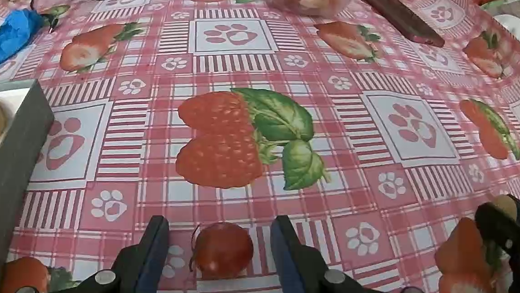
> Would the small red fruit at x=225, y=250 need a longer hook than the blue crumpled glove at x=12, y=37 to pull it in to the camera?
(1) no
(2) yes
(1) no
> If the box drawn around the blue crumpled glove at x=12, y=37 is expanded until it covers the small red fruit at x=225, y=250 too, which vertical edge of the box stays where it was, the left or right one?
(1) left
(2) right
(1) left
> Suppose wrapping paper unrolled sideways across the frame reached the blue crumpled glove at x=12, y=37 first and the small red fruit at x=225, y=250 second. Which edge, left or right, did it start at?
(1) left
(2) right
(1) left
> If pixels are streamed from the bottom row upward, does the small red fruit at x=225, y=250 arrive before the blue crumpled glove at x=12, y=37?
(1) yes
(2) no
(1) yes
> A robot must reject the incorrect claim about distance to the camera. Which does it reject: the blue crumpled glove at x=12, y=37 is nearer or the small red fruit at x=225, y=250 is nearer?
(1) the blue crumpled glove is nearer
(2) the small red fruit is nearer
(1) the blue crumpled glove is nearer
